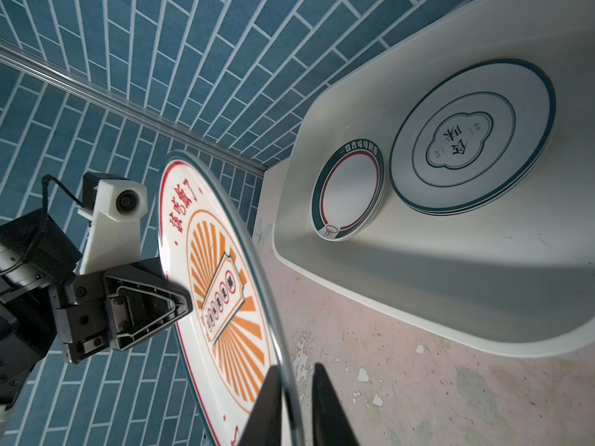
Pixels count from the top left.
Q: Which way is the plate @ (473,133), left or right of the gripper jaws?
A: right
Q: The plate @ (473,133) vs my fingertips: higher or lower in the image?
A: higher
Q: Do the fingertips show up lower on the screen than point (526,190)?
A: yes
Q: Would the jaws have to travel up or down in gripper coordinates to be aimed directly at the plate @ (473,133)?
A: up
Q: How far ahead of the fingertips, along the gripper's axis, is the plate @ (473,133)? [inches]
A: 10.5 in
